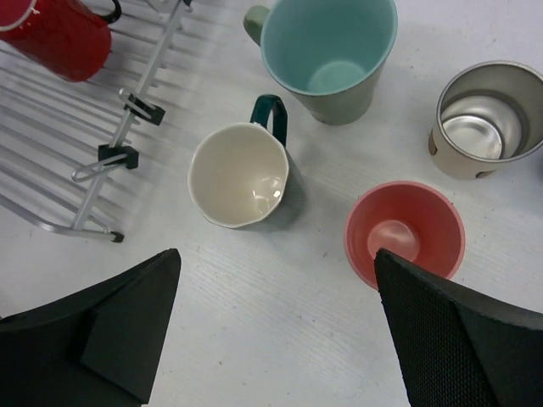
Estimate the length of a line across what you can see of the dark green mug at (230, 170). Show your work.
Real span ≈ 8.4 cm
Endpoints: (188, 180), (290, 158)
Span in pixels = √((290 − 188)² + (180 − 158)²) = 104 px
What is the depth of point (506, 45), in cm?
32.1
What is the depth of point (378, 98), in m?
0.35
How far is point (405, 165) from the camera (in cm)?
33.0
